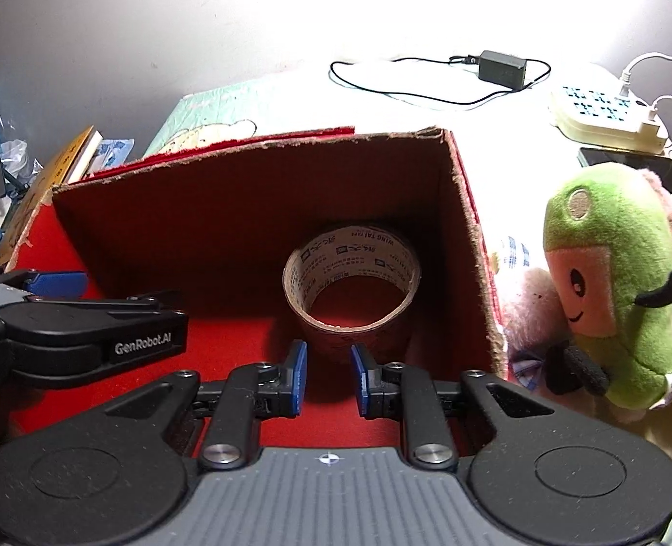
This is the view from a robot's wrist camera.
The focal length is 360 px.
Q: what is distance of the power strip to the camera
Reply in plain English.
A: I'd estimate 12.5 inches.
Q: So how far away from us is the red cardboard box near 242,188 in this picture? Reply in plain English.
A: That's 8.7 inches.
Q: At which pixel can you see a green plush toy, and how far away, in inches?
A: 615,285, 5.1 inches
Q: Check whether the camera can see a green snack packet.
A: no
